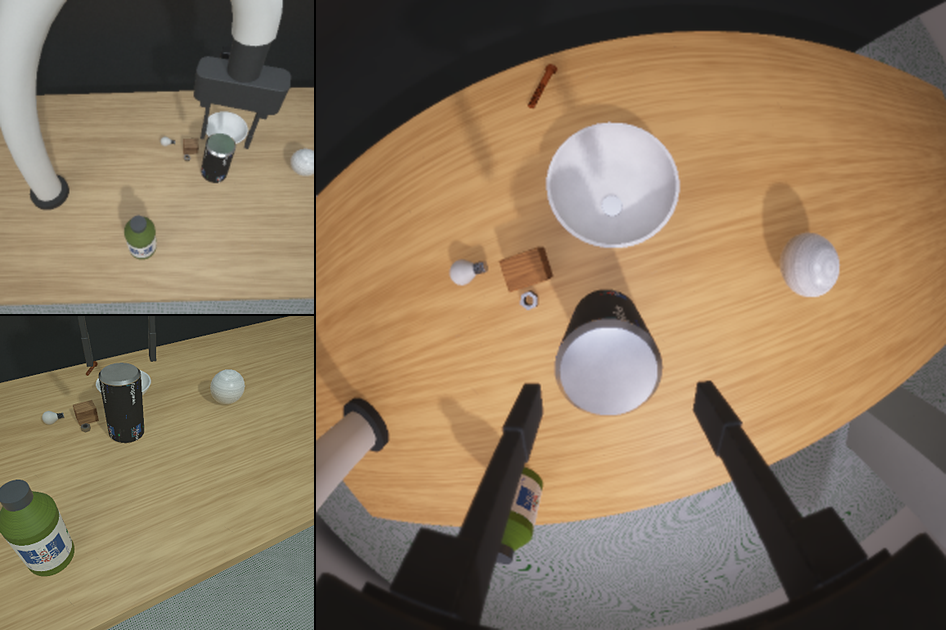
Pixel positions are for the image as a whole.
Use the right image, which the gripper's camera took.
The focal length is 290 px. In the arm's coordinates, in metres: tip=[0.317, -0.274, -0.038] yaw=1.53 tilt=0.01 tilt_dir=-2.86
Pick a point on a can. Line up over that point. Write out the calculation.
Can: pixel (606, 356)
Going straight down, the gripper lands at: (617, 382)
Offset right in the image ≈ -0.007 m
Offset up in the image ≈ 0.018 m
Image right, in the arm's axes = (cos(yaw), sin(yaw)) = (cos(1.53), sin(1.53)) = (0.041, 0.999)
Image up, in the arm's axes = (-sin(yaw), cos(yaw)) = (-0.999, 0.041)
Move = offset right × image right + offset up × image up = -0.007 × (0.041, 0.999) + 0.018 × (-0.999, 0.041) = (-0.018, -0.006) m
Target = tip + move = (0.317, -0.274) + (-0.018, -0.006) = (0.299, -0.280) m
Length of the move = √((-0.018)² + (-0.006)²) = 0.019 m
Lined up to begin with (within 0.02 m)? 0.019 < 0.02, so yes
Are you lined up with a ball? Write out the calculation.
Ball: pixel (809, 265)
Going straight down, the gripper lands at: (617, 382)
Offset right in the image ≈ 0.180 m
Offset up in the image ≈ 0.074 m
Image right, in the arm's axes = (cos(yaw), sin(yaw)) = (cos(1.53), sin(1.53)) = (0.041, 0.999)
Image up, in the arm's axes = (-sin(yaw), cos(yaw)) = (-0.999, 0.041)
Move = offset right × image right + offset up × image up = 0.180 × (0.041, 0.999) + 0.074 × (-0.999, 0.041) = (-0.067, 0.183) m
Target = tip + move = (0.317, -0.274) + (-0.067, 0.183) = (0.250, -0.091) m
Length of the move = √((-0.067)² + 0.183²) = 0.195 m
Lined up (within 0.02 m)? 0.195 ≥ 0.02, so no
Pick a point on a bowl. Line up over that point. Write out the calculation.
Bowl: pixel (617, 174)
Going straight down, the gripper lands at: (617, 382)
Offset right in the image ≈ 0.004 m
Offset up in the image ≈ 0.149 m
Image right, in the arm's axes = (cos(yaw), sin(yaw)) = (cos(1.53), sin(1.53)) = (0.041, 0.999)
Image up, in the arm's axes = (-sin(yaw), cos(yaw)) = (-0.999, 0.041)
Move = offset right × image right + offset up × image up = 0.004 × (0.041, 0.999) + 0.149 × (-0.999, 0.041) = (-0.149, 0.010) m
Target = tip + move = (0.317, -0.274) + (-0.149, 0.010) = (0.168, -0.264) m
Length of the move = √((-0.149)² + 0.010²) = 0.149 m
Lined up to begin with (within 0.02 m)? 0.149 ≥ 0.02, so no
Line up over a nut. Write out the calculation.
Nut: pixel (529, 305)
Going straight down, the gripper lands at: (617, 382)
Offset right in the image ≈ -0.079 m
Offset up in the image ≈ 0.024 m
Image right, in the arm's axes = (cos(yaw), sin(yaw)) = (cos(1.53), sin(1.53)) = (0.041, 0.999)
Image up, in the arm's axes = (-sin(yaw), cos(yaw)) = (-0.999, 0.041)
Move = offset right × image right + offset up × image up = -0.079 × (0.041, 0.999) + 0.024 × (-0.999, 0.041) = (-0.027, -0.078) m
Target = tip + move = (0.317, -0.274) + (-0.027, -0.078) = (0.290, -0.352) m
Length of the move = √((-0.027)² + (-0.078)²) = 0.083 m
Lined up to begin with (within 0.02 m)? 0.083 ≥ 0.02, so no
